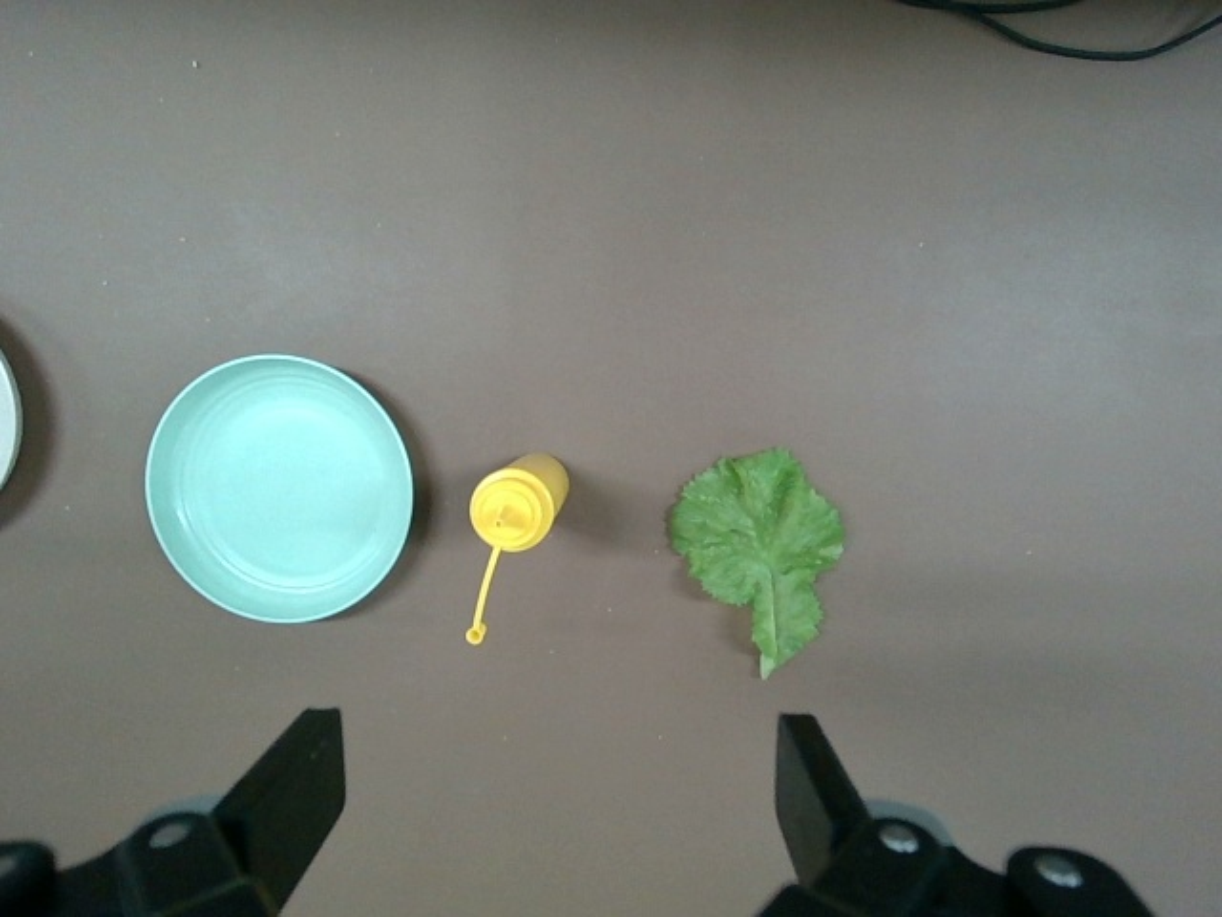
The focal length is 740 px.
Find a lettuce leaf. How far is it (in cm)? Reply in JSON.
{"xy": [753, 530], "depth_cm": 55.0}
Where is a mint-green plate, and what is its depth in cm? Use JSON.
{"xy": [277, 476], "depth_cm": 55.8}
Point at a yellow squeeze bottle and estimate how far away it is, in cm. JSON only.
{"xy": [520, 497], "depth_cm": 40.8}
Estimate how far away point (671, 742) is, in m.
0.578
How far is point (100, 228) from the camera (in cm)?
54.8
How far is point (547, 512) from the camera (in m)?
0.420
